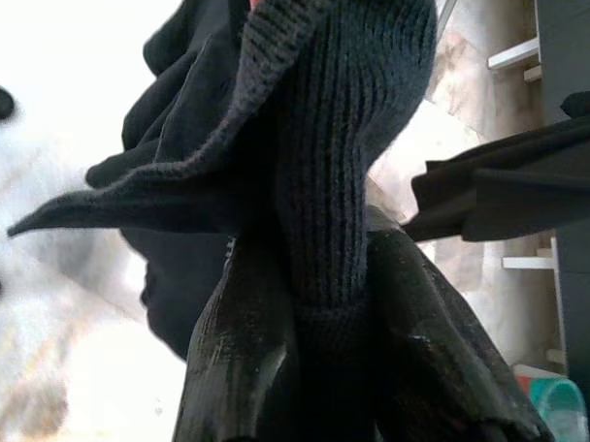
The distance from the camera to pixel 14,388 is 63 centimeters.
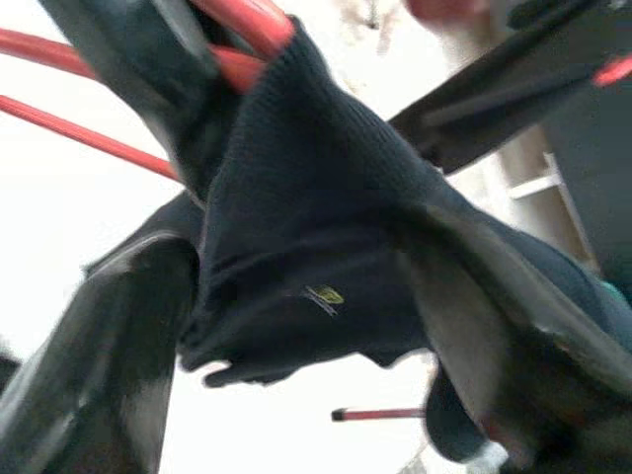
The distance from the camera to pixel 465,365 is 7 centimeters.
